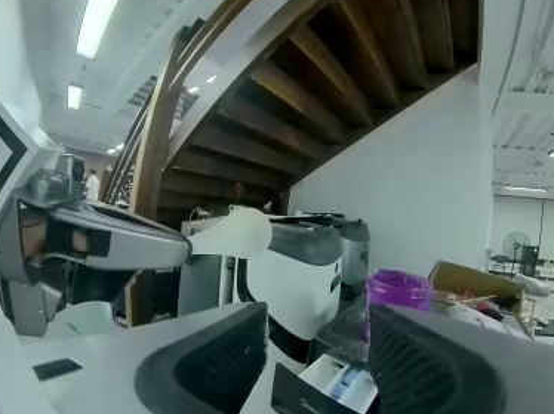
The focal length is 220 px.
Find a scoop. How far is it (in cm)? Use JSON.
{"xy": [230, 228], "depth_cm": 19.5}
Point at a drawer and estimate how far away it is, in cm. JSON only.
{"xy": [335, 391], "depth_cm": 39.3}
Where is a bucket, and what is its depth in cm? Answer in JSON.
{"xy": [397, 290], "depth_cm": 46.1}
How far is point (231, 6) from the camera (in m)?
1.017
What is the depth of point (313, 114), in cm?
153.9
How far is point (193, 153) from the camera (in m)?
1.487
